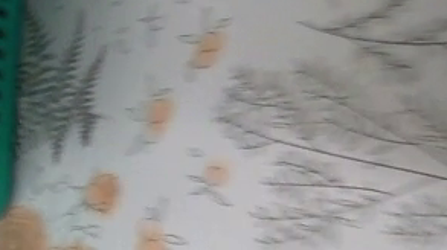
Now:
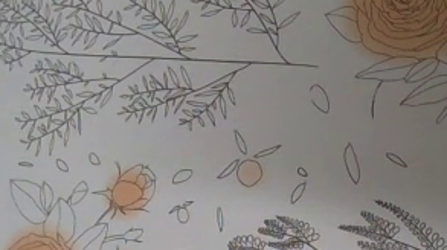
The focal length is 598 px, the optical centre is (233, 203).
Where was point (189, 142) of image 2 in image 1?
out of view
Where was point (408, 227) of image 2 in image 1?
out of view
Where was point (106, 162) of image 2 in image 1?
out of view
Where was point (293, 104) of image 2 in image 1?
out of view
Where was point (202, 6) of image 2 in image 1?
out of view
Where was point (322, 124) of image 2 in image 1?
out of view
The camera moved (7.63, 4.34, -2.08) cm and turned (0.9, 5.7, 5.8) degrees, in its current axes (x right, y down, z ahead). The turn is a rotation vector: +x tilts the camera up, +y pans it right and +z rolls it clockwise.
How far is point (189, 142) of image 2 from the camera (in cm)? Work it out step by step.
Match in image 1: out of view, so can't triangulate
Estimated depth ≈ 21.3 cm
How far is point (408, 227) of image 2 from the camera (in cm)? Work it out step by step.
Match in image 1: out of view, so can't triangulate
Estimated depth ≈ 17.9 cm
